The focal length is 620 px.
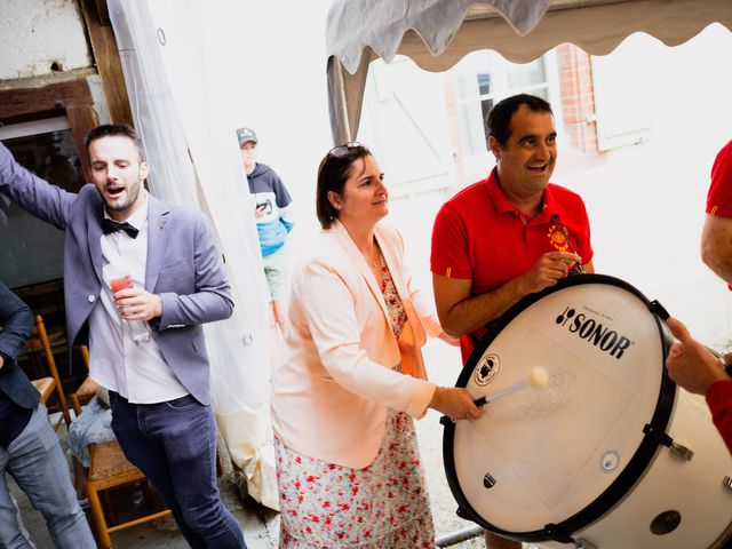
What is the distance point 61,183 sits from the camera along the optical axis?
3996mm

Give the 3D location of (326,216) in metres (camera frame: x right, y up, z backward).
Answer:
(-0.13, 0.19, -1.98)

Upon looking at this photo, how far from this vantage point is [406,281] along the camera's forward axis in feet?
6.90

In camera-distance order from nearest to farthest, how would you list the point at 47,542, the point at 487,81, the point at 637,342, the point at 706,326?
1. the point at 637,342
2. the point at 47,542
3. the point at 706,326
4. the point at 487,81

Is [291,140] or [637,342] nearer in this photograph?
[637,342]

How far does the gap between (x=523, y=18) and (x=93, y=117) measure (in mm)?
2523

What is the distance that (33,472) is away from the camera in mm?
2213

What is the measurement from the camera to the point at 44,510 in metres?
2.27

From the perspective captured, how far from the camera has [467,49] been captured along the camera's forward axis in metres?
2.38

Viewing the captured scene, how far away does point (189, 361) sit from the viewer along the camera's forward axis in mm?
2201

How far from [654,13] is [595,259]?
12.2ft

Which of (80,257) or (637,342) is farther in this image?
(80,257)

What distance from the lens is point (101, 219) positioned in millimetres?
2137

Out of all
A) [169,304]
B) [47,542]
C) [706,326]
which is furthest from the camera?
[706,326]

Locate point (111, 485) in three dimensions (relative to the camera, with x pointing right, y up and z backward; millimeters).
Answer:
(-1112, -922, -2688)

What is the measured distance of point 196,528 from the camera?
2277 millimetres

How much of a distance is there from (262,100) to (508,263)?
359cm

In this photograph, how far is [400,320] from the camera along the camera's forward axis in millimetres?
2027

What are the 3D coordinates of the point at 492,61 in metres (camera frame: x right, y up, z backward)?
(1.19, 2.01, -5.80)

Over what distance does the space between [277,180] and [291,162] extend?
0.55 metres

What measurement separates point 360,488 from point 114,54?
2.49m

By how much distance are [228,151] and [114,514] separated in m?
1.99
